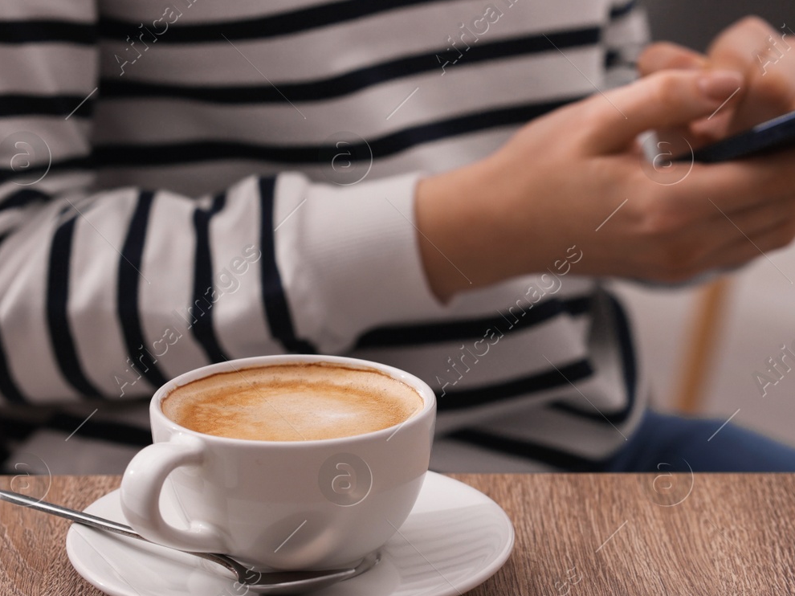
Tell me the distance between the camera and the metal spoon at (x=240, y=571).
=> 54.5 cm
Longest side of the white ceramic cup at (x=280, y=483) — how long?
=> 9.8 cm
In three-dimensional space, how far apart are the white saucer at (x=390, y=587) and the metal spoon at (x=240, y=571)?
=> 5.3 cm
